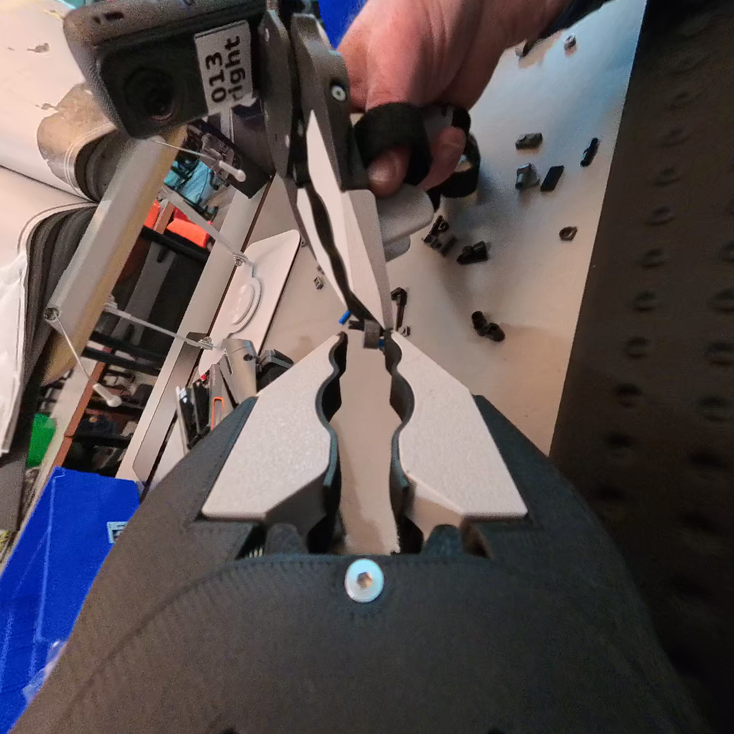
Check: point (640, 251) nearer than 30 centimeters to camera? Yes
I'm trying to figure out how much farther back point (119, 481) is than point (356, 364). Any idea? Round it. Approximately 22 centimeters
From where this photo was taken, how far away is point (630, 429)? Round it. Approximately 13 centimeters
